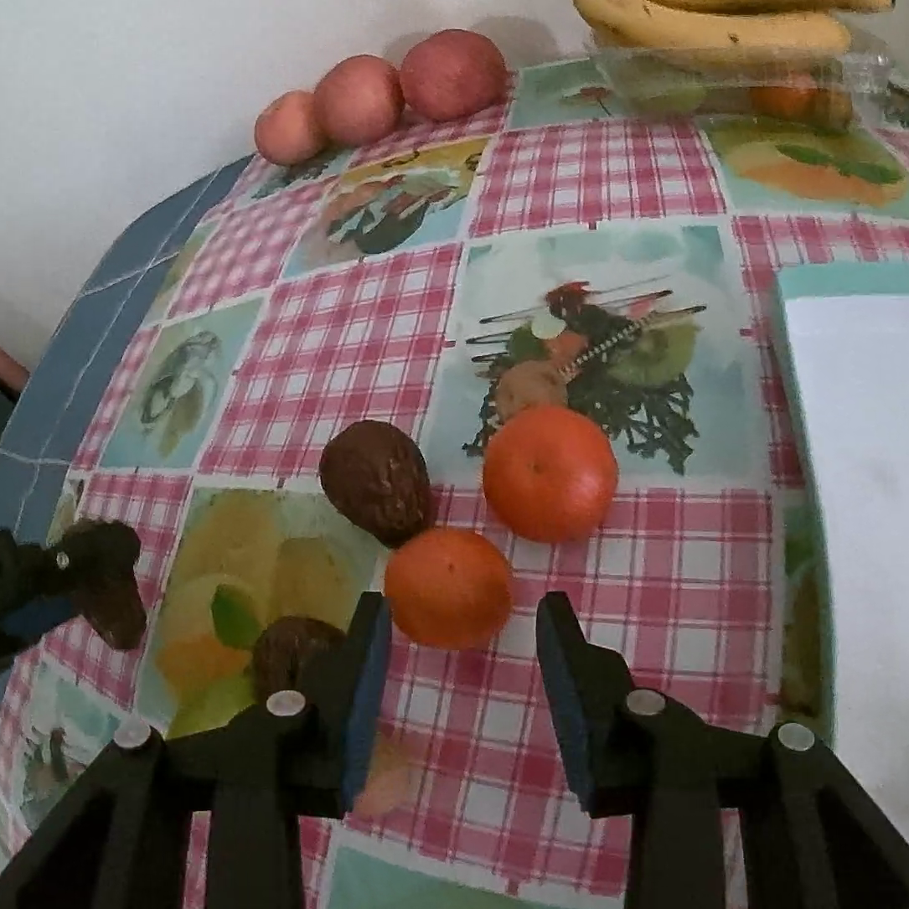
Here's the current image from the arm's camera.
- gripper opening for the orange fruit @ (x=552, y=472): 38 mm
